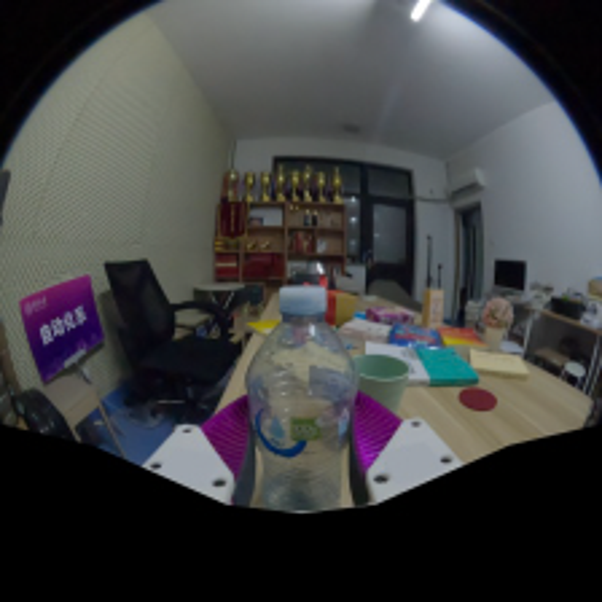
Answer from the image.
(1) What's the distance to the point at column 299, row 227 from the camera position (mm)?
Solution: 3217 millimetres
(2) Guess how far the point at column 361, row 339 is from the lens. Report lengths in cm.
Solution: 67.6 centimetres
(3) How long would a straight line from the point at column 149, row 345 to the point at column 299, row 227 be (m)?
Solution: 2.587 metres
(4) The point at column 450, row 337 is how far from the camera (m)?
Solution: 0.664 metres
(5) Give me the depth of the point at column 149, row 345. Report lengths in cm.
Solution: 115.2 centimetres
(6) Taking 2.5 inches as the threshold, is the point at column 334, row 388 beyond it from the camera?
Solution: yes
